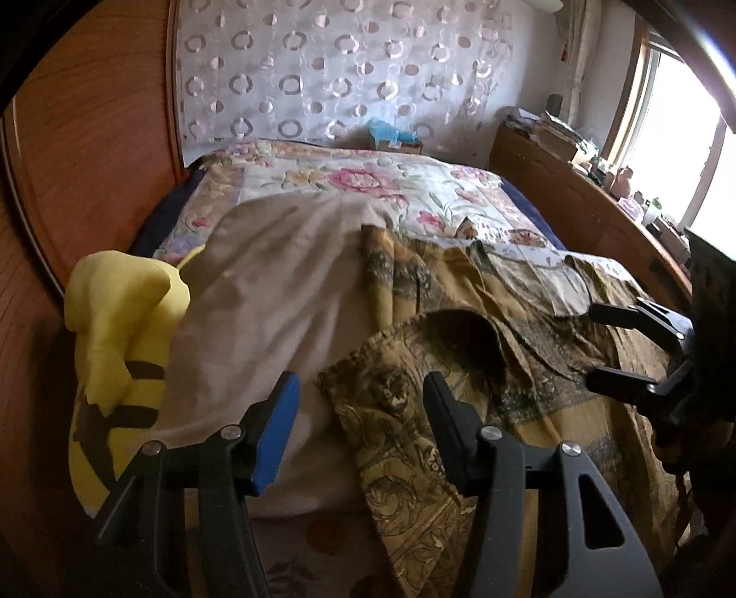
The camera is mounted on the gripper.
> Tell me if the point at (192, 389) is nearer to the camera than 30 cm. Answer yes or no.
Yes.
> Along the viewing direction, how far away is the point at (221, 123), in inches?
52.9 in.
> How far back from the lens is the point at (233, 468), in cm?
6.4 cm.
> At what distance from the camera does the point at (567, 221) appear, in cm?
130.1 cm.
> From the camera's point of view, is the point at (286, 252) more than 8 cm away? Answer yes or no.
Yes.
